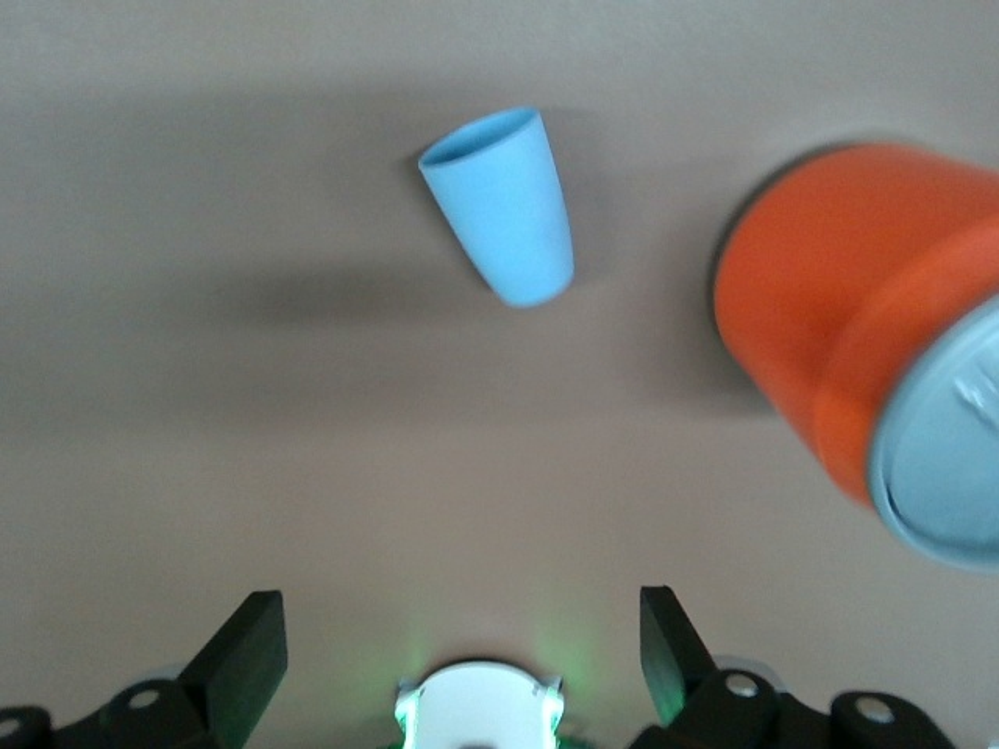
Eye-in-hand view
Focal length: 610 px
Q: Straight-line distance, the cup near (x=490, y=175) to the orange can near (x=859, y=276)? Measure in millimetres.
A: Approx. 195 mm.
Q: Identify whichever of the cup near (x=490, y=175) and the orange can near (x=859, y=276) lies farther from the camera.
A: The cup.
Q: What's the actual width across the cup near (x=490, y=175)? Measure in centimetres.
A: Approx. 6.9 cm.
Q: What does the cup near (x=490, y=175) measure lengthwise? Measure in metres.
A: Approx. 0.121 m.
